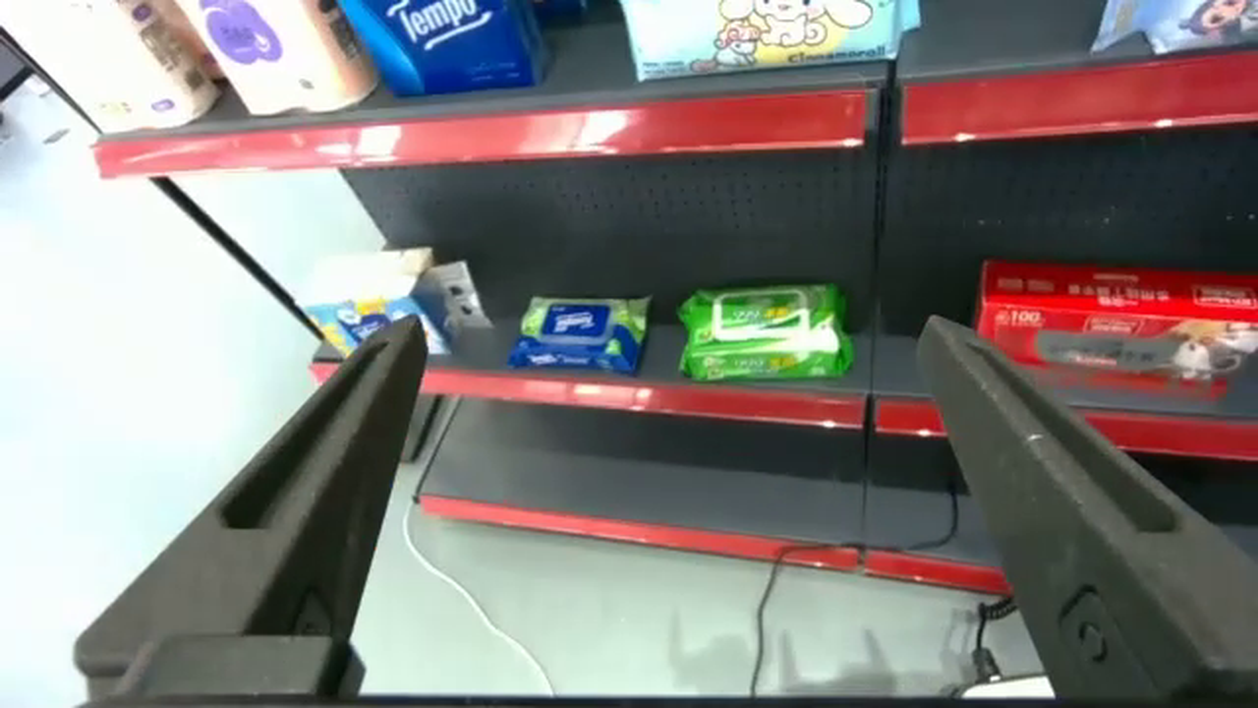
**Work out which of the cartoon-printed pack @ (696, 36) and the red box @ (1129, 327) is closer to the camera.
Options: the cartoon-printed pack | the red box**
the cartoon-printed pack

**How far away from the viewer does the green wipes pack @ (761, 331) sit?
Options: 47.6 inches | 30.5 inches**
30.5 inches

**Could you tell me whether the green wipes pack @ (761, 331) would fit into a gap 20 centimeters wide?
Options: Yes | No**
Yes

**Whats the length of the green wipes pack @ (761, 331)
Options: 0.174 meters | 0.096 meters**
0.174 meters

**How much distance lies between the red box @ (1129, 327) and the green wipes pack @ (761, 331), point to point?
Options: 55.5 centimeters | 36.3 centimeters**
36.3 centimeters

